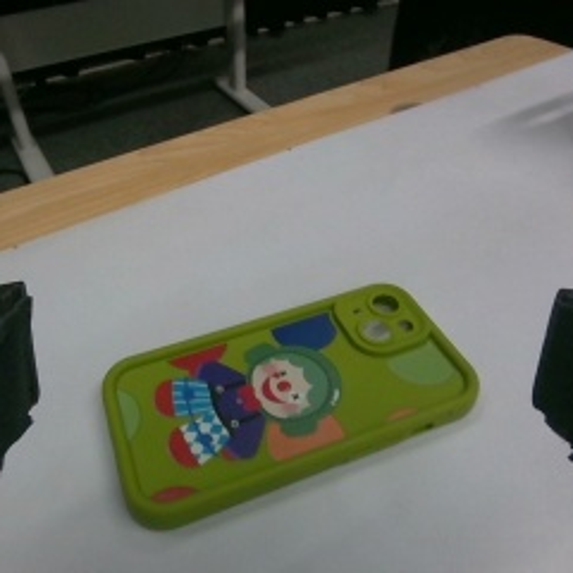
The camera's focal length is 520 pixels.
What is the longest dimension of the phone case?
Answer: 149 mm or so.
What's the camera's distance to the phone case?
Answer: Somewhere near 212 mm.
